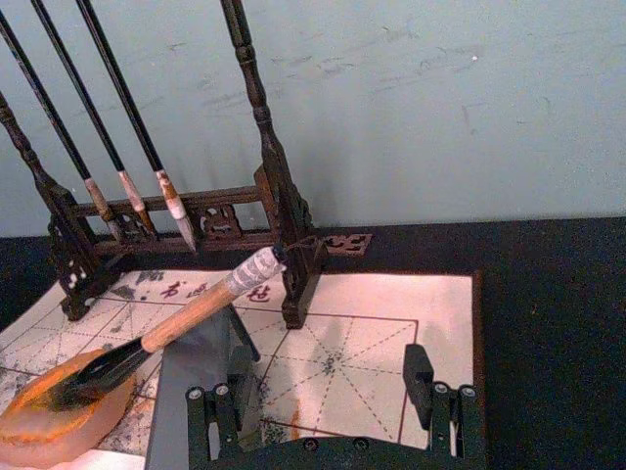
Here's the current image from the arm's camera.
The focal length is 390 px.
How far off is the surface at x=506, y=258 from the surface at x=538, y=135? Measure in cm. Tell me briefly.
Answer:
Best guess: 11 cm.
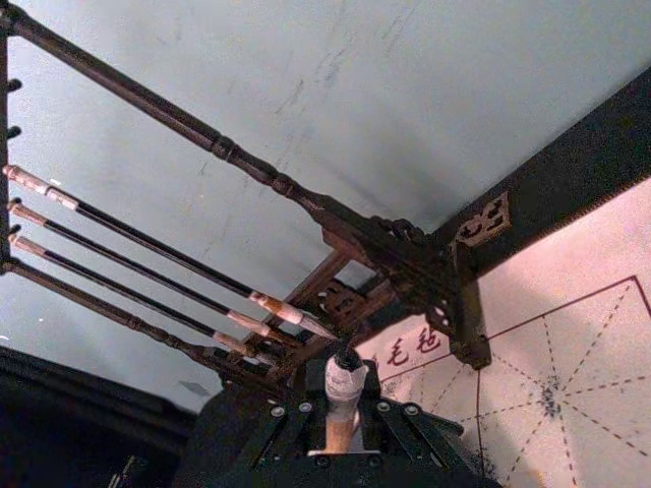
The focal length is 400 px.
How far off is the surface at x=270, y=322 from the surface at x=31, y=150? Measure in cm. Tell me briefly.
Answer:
Best guess: 32 cm.
